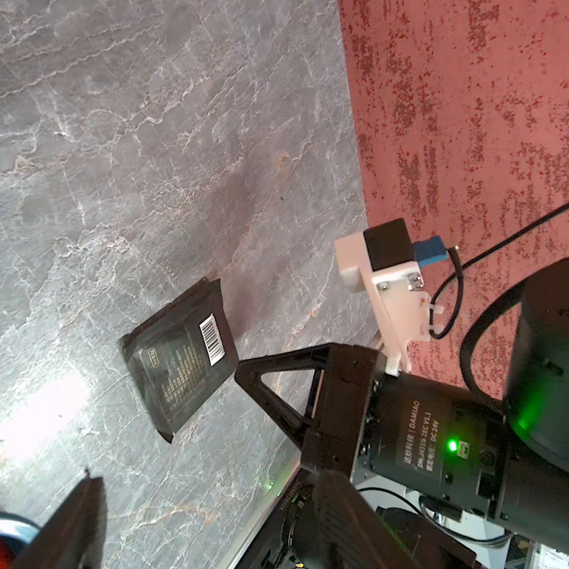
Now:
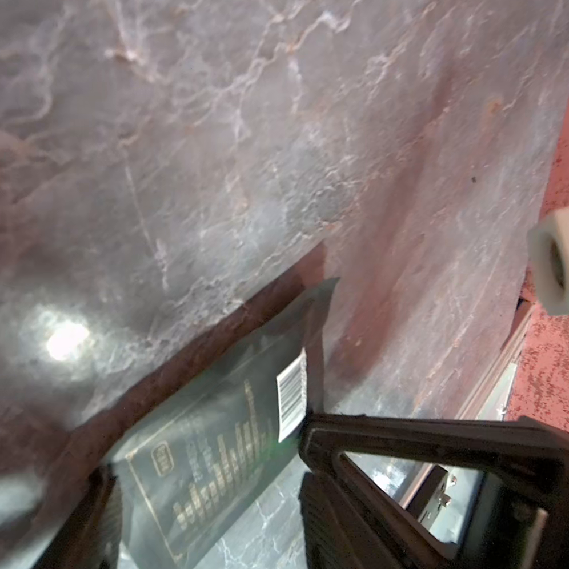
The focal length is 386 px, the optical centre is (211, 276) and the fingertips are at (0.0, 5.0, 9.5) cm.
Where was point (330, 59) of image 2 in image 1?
[155, 134]
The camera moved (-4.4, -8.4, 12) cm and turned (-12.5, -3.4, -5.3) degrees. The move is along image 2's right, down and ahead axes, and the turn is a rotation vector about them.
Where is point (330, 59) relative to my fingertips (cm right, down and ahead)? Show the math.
In image 1: (155, 134)
Lens distortion: small
With the camera's turn undone = (155, 134) rotated by (12.5, 3.4, 5.3) degrees = (192, 25)
Parallax in x = 192 - 330 = -138 px
Pixels from centre = 192 - 211 = -19 px
Depth = (focal length * move right - pixels from centre * move ahead) / parallax = (386 * (-4.4) - (-19) * 12) / (-138) = (-1698.4 - (-228)) / (-138) = -1470.4 / (-138) = 10.7 cm
Right of the camera ≈ 3.3 cm
Down from the camera ≈ -5.6 cm
From the fingertips = (right, down, depth) - fingertips = (3.3, -5.6, 10.7) - (0.0, 5.0, 9.5) = (3.3, -10.6, 1.2) cm
Between the fingers? no
